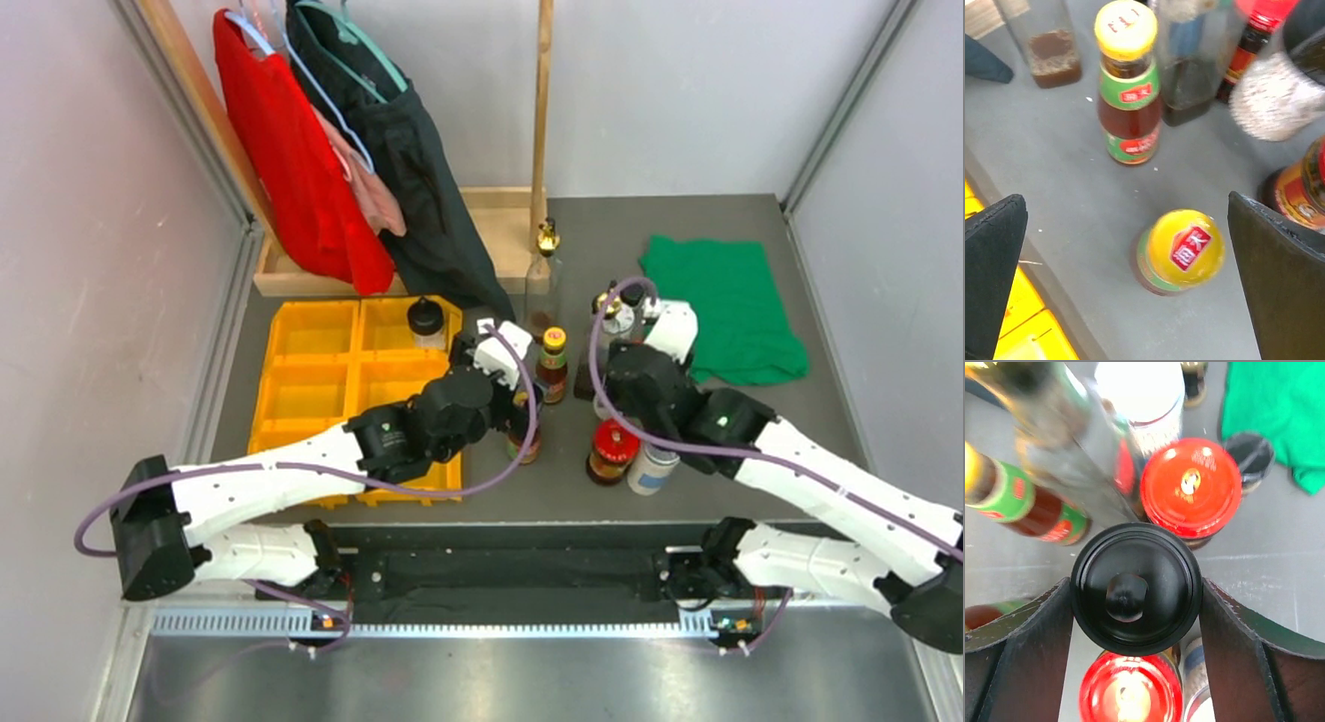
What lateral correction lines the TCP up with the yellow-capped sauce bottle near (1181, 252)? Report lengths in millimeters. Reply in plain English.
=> Roughly 24 mm to the right for the yellow-capped sauce bottle near (1181, 252).
